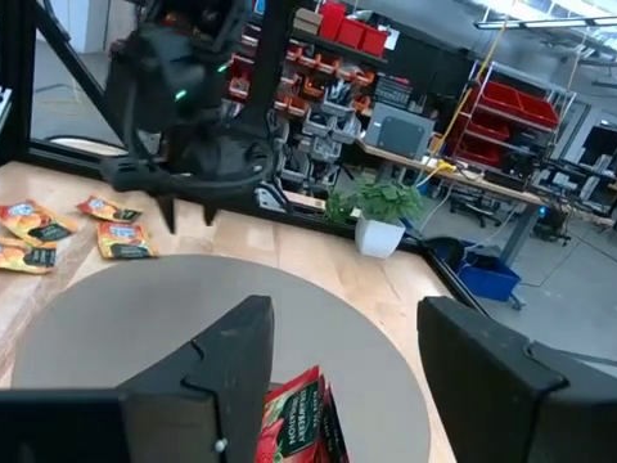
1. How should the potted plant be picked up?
Grip it gently by the sides of its white pot, keeping it upright and avoiding the leaves.
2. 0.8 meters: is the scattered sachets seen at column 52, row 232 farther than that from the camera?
no
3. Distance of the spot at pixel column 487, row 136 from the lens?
roughly 3.785 meters
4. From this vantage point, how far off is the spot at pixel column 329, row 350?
roughly 0.459 meters
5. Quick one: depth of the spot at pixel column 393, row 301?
roughly 0.610 meters
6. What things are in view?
A round grey mat, several colourful sachets, a potted plant, a black robot arm, gripper fingers, and workshop shelves with red bins are in view.
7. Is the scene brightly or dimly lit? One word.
Brightly
